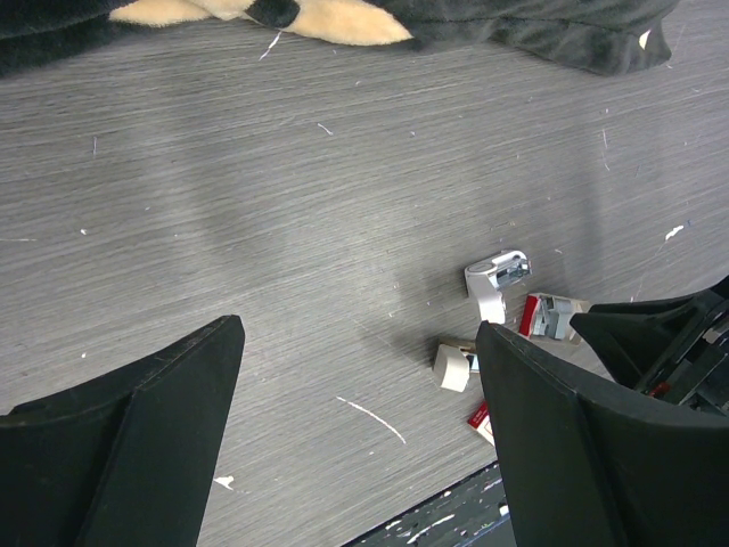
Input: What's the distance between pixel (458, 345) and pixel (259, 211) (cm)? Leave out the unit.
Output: 18.2
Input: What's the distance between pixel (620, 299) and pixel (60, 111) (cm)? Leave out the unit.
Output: 49.4
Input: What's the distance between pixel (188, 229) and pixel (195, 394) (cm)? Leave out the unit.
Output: 19.0
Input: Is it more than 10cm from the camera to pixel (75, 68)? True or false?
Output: true
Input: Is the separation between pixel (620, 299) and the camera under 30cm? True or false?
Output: false
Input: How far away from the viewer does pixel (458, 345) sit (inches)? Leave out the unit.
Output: 13.8
